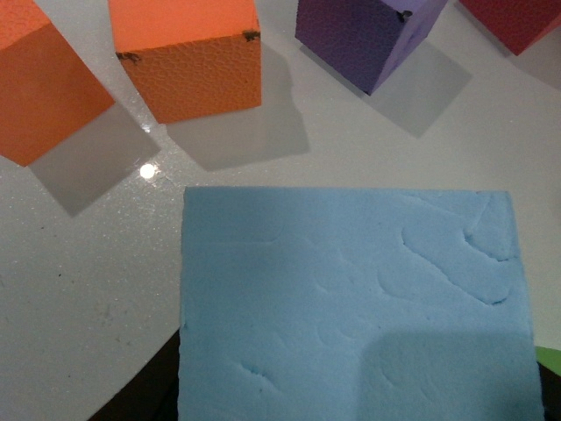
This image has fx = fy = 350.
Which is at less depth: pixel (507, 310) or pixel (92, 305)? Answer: pixel (507, 310)
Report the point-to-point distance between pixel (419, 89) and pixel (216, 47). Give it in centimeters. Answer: 13.1
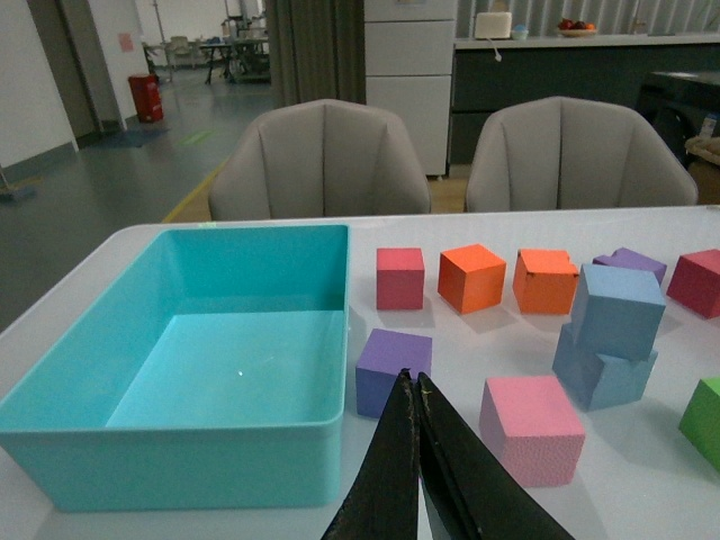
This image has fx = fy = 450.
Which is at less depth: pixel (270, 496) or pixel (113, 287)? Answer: pixel (270, 496)
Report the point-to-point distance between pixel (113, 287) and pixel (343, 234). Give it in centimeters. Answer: 26.4
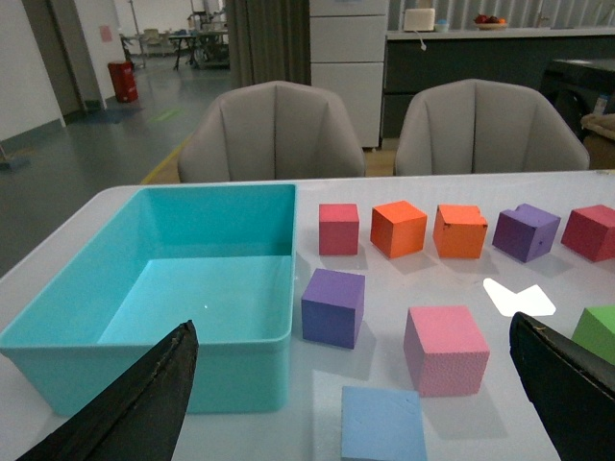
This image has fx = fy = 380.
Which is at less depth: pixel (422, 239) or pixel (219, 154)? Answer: pixel (422, 239)
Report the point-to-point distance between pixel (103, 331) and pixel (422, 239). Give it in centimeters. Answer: 45.0
